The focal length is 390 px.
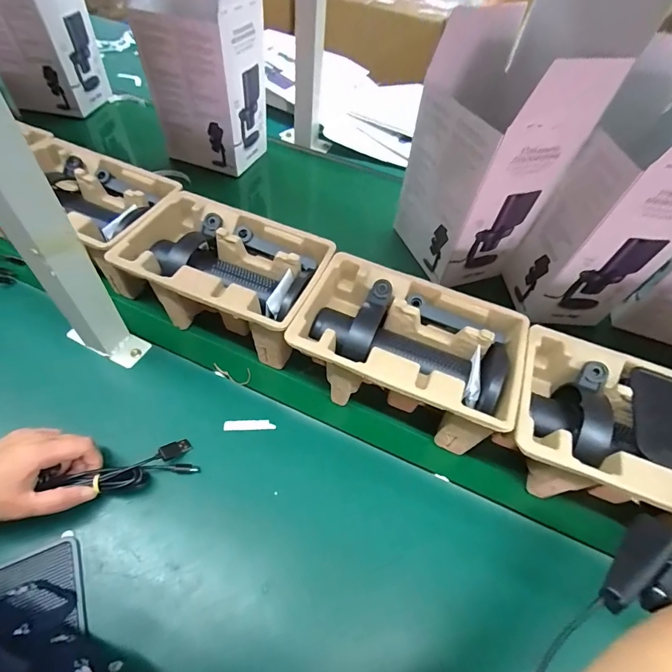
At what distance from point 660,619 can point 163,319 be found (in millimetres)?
553

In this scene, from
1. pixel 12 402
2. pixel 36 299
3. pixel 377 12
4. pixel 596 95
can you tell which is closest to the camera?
pixel 596 95

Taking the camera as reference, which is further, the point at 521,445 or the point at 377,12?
the point at 377,12

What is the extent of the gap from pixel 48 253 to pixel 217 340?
212 millimetres

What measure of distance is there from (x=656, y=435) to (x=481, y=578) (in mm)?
202

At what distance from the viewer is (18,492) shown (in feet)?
1.081

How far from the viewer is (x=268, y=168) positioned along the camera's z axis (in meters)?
0.851

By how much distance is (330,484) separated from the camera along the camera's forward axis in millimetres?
445

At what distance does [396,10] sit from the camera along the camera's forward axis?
123.9 centimetres

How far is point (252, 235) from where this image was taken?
1.593 feet

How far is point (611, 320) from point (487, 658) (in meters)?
0.461

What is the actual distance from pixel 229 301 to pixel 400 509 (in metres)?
0.285

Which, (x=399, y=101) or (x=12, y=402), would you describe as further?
(x=399, y=101)

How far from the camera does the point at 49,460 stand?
0.347m

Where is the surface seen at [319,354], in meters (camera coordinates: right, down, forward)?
(-0.016, 0.018, 0.383)

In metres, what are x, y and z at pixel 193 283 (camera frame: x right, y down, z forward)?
(-0.154, -0.057, 0.419)

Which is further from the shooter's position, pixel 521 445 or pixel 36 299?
pixel 36 299

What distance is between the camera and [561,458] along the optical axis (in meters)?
0.342

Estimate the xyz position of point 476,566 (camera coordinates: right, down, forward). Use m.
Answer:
(0.131, 0.216, 0.379)

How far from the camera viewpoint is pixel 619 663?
0.237m

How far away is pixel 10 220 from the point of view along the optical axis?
1.027 ft

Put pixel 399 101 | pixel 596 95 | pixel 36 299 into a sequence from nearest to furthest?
pixel 596 95, pixel 36 299, pixel 399 101

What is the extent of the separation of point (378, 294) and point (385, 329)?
0.041 meters
